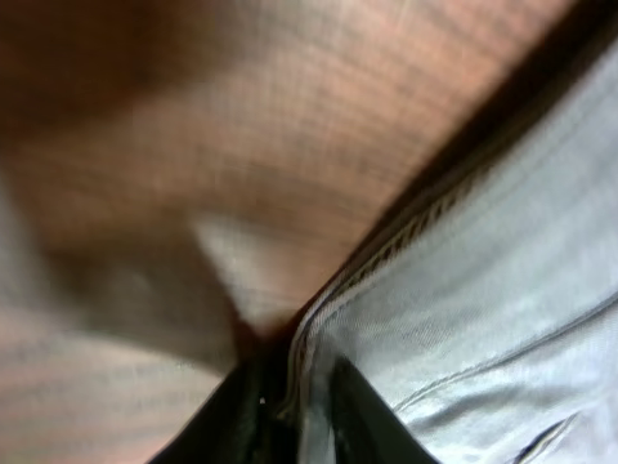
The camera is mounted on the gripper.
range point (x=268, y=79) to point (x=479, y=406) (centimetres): 13.2
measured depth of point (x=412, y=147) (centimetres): 7.3
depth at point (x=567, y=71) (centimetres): 7.5
